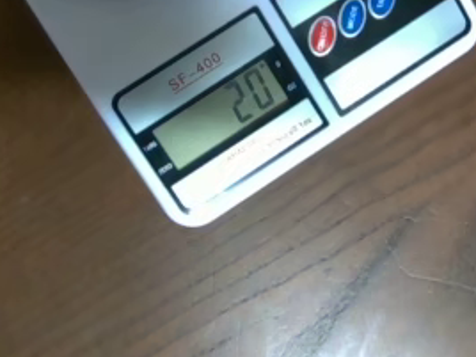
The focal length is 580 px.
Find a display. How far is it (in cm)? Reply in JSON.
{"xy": [249, 96], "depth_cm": 22.7}
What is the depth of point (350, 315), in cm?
24.6
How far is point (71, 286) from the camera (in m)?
0.237
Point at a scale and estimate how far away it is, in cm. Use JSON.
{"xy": [237, 64], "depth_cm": 22.5}
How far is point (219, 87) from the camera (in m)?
0.225
